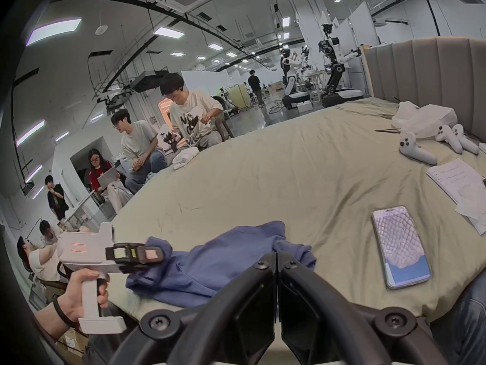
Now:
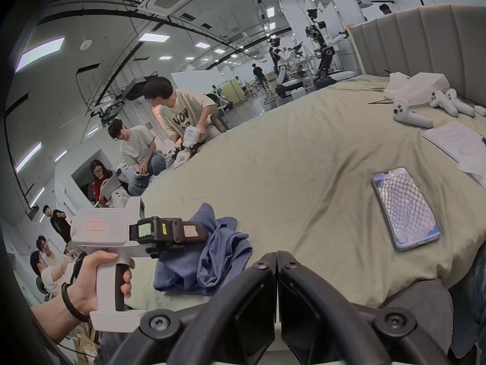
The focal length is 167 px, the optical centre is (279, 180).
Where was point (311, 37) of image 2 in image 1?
[323, 52]
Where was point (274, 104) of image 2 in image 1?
[279, 114]
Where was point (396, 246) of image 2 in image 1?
[387, 285]
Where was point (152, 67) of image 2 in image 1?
[164, 62]
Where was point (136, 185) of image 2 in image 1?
[134, 180]
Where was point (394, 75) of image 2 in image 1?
[404, 105]
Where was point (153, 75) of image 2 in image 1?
[164, 70]
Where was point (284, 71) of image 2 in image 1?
[292, 83]
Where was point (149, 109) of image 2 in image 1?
[155, 104]
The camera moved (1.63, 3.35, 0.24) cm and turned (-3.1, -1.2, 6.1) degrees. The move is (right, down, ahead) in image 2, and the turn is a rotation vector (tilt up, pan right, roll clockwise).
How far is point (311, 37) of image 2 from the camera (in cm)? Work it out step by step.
In image 1: (323, 52)
Lens distortion: too large to triangulate
Depth by eye: about 202.7 cm
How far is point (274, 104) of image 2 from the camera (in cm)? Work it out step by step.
In image 1: (279, 114)
Lens distortion: too large to triangulate
Depth by eye: about 383.6 cm
